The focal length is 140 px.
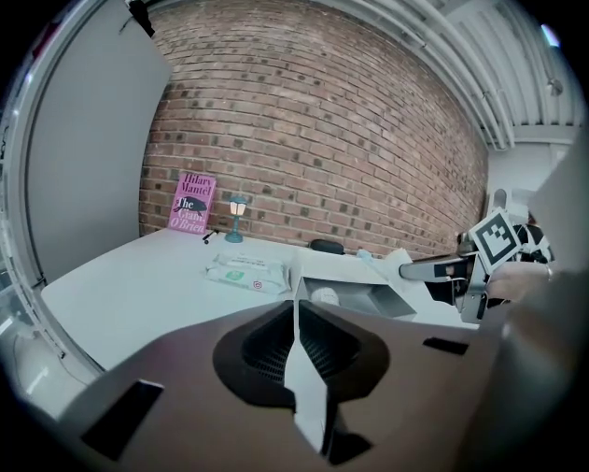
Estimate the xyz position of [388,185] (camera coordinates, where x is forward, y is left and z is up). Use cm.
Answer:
(67.7, -52.7, 28.0)

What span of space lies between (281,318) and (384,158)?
0.87m

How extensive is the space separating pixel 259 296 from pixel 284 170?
0.51 meters

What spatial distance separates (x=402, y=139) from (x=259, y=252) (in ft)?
3.28

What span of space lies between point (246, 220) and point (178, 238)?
0.29 m

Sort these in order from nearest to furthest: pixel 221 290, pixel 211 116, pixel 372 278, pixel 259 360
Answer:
pixel 259 360
pixel 221 290
pixel 372 278
pixel 211 116

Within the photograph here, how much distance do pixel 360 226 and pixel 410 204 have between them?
0.41 meters

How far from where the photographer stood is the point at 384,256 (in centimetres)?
80.6

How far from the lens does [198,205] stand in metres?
0.50

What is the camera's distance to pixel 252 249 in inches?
20.36

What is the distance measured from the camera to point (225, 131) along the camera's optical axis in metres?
0.49

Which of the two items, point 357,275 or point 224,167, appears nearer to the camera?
point 357,275

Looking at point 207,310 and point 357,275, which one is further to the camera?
point 357,275

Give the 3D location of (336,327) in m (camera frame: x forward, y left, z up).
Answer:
(0.068, -0.023, -0.050)

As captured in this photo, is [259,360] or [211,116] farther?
[211,116]

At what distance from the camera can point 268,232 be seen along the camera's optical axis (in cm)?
64.7

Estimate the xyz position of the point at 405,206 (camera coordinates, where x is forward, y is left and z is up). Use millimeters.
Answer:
(734, -689, 183)

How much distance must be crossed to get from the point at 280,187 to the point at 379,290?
1.748 feet

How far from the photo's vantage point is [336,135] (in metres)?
0.56

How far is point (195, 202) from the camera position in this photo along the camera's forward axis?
49.7cm

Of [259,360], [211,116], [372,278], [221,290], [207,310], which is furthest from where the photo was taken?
[211,116]

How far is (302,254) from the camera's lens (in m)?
0.36

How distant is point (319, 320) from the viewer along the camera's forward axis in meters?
0.08
